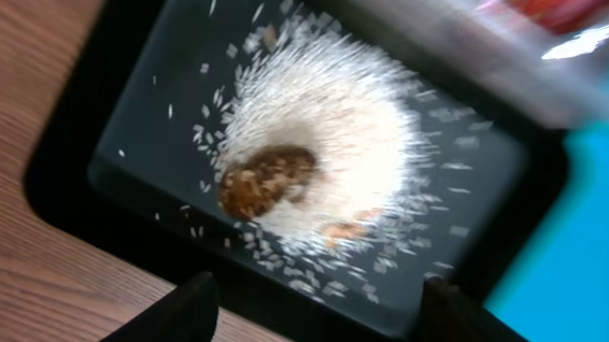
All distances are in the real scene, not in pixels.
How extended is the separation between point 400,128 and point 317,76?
0.204 ft

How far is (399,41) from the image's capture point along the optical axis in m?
0.210

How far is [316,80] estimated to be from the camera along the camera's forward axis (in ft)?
0.706

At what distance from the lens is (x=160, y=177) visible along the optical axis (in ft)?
0.754

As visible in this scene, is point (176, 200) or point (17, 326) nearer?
point (176, 200)

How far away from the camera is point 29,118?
224 mm

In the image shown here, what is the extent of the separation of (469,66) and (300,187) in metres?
0.128

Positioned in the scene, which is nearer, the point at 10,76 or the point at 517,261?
the point at 10,76

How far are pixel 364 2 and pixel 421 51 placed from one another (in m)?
0.045

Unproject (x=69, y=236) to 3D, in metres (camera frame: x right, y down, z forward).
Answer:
(-0.158, 0.044, 0.242)

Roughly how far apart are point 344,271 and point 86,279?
0.179 metres

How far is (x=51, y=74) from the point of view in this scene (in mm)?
219

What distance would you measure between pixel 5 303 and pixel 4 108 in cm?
13.6

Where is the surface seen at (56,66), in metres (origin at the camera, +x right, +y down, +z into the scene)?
(-0.151, -0.064, 0.218)

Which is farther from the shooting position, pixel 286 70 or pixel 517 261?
pixel 517 261

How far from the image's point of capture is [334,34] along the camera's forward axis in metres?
0.210

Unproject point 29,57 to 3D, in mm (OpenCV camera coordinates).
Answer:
(-166, -69, 216)

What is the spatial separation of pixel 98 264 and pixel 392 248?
202 millimetres

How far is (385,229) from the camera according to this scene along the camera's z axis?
237mm

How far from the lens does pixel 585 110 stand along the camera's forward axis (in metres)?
0.216

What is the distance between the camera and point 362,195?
23.0cm
